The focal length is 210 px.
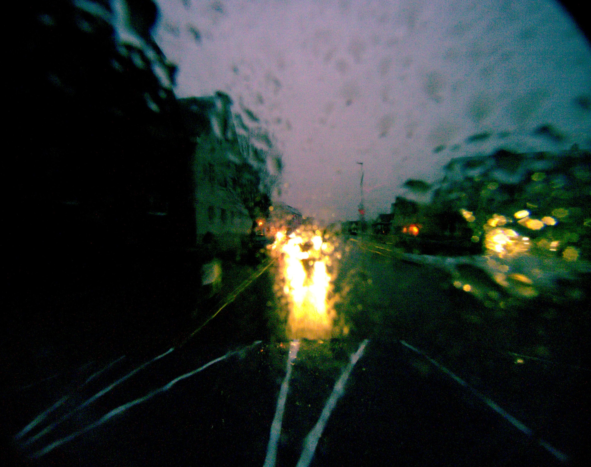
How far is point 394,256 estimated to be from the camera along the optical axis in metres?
12.3

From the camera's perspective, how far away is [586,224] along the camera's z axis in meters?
18.6

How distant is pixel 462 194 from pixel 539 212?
11246 mm

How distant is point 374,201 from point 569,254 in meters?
12.8

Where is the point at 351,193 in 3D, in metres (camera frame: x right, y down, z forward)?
(5.73, -4.38, 21.49)

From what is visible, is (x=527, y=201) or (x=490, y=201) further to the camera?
(x=490, y=201)

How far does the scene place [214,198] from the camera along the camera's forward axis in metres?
14.5

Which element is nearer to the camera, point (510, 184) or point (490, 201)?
point (510, 184)

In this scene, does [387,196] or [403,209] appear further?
[403,209]

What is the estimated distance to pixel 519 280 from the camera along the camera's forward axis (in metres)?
6.30

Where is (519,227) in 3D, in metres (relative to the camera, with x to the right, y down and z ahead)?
(23.33, -0.85, 21.78)

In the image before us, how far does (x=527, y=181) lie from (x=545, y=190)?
5.89ft

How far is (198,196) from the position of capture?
1252cm

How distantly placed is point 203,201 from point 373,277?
10.9 m

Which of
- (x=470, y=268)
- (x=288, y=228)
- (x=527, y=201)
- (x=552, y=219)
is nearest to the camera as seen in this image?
(x=470, y=268)

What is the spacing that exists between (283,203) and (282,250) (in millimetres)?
58787

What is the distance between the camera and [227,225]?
16747 millimetres

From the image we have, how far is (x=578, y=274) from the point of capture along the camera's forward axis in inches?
279

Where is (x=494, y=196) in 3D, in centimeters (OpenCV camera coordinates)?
(2362, -470, 2474)

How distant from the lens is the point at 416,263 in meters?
10.1

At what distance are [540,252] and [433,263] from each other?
10.2 m

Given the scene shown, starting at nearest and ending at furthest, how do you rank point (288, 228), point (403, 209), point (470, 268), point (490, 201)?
point (470, 268), point (490, 201), point (403, 209), point (288, 228)

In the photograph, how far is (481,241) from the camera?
13.3m
